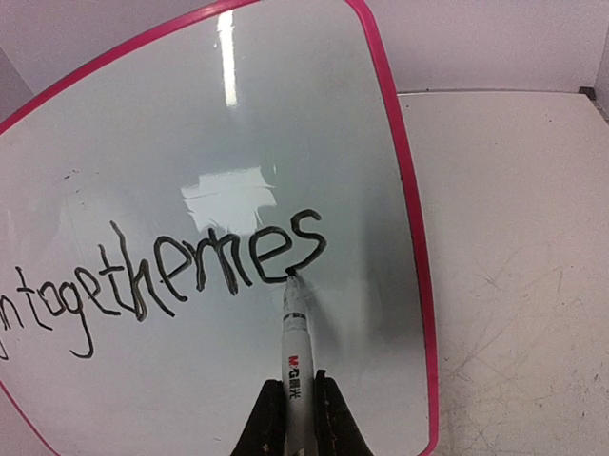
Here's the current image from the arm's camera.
Prompt: Distance of the point at (x=324, y=202) from the lens?
Response: Roughly 13.0 cm

Prompt: What's the camera's distance to the point at (x=473, y=72)?
Response: Roughly 42.1 cm

Prompt: In terms of distance from the camera, does the point at (x=559, y=290) exceed the point at (x=114, y=382)? (Y/N)
Response: Y

Prompt: how far away is the point at (x=186, y=427) from the camera in this shot
Response: Roughly 17.3 cm

Prompt: Which of the point at (x=301, y=103) and the point at (x=449, y=346) is at the greater distance from the camera?
Response: The point at (x=449, y=346)

Prompt: The point at (x=473, y=72) is how far from the point at (x=324, y=202)?
Response: Roughly 45.7 cm

